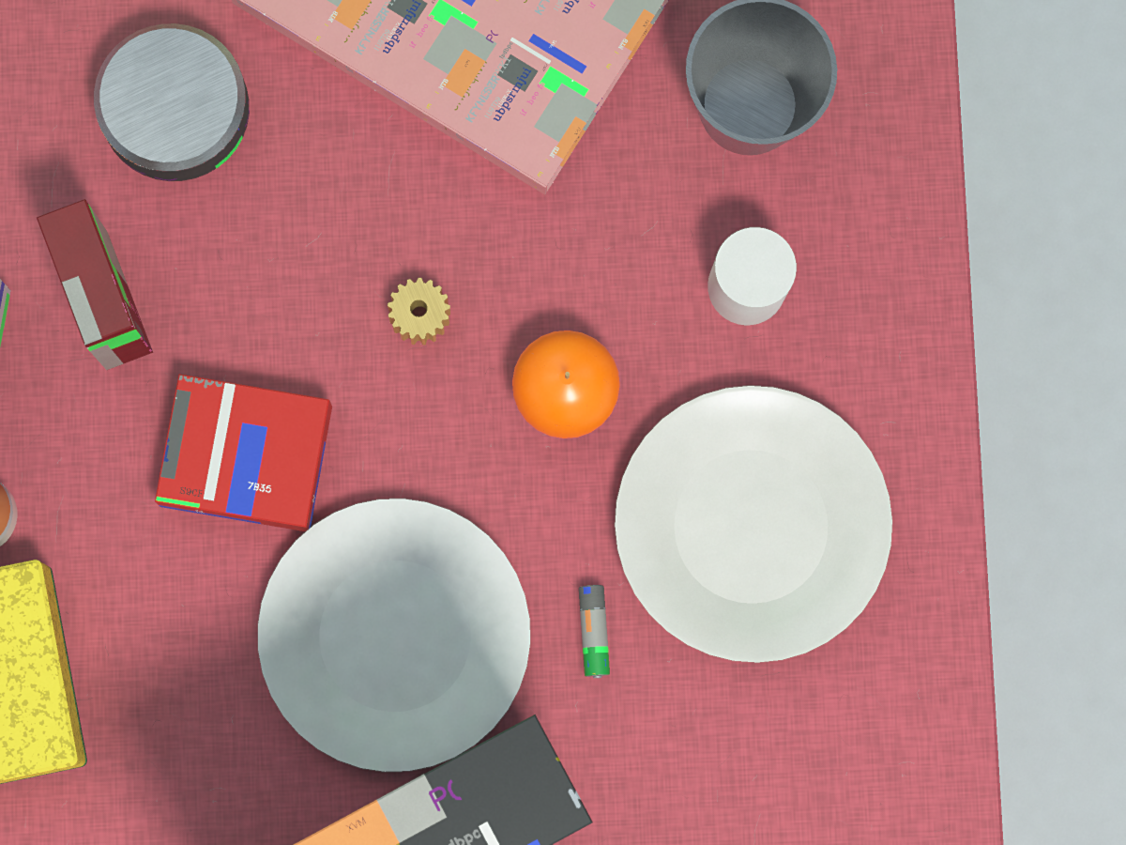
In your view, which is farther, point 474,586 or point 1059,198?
point 1059,198

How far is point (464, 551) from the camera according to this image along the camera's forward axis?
1.58 metres

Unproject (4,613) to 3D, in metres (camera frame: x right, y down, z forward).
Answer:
(-0.304, 0.104, 1.546)

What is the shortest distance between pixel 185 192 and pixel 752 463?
35.8cm

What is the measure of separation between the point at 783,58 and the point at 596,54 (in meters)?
0.11

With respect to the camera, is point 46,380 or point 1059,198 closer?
point 46,380

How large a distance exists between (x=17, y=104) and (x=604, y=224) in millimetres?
343

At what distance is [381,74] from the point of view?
5.288 feet

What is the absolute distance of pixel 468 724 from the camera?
1569mm

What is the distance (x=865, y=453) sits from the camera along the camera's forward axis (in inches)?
62.46

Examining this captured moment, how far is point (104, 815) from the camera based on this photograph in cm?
157.2

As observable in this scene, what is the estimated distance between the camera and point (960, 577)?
1600 millimetres

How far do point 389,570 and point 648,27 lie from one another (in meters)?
0.35

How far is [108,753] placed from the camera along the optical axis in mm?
1577

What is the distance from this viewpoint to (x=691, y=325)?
161.6 centimetres

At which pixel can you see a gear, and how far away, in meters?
[415, 299], 1.594 meters

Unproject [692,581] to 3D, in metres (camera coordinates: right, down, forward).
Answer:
(0.072, 0.089, 1.591)
